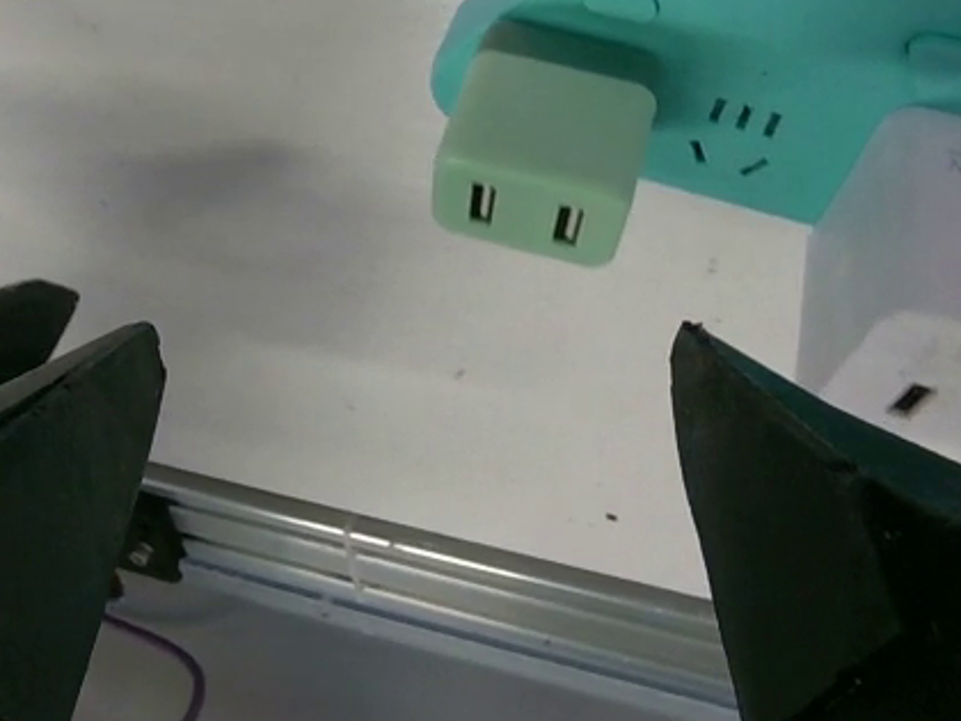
Operator: Compared with the white adapter block @ x=932, y=342, is the teal triangular plastic power strip down or up in the picture?
Robot: up
Operator: To place the white adapter block @ x=932, y=342 at the small pale green square plug, which direction across the image would it travel, left or right?
Robot: left
Operator: Compared with the small pale green square plug, is the teal triangular plastic power strip on the right or the left in the picture?
Robot: right
Operator: Which way does the small pale green square plug have to go in the picture to reach the white adapter block @ x=932, y=342? Up or down?
Robot: down
